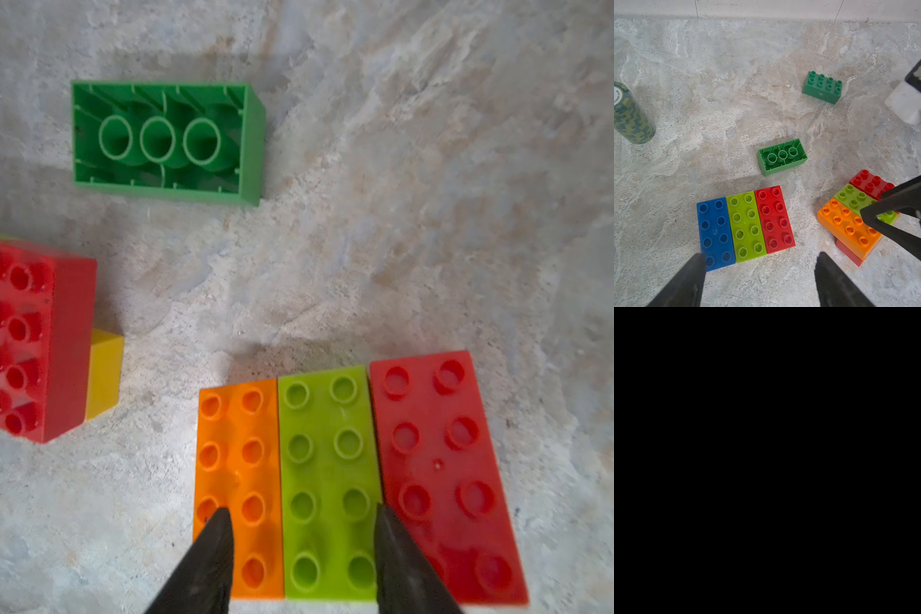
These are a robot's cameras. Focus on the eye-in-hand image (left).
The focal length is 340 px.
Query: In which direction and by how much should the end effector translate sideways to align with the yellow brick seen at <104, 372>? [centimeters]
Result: Left by 8.6 centimeters.
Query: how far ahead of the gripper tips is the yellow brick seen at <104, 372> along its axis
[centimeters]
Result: 6.3 centimeters.
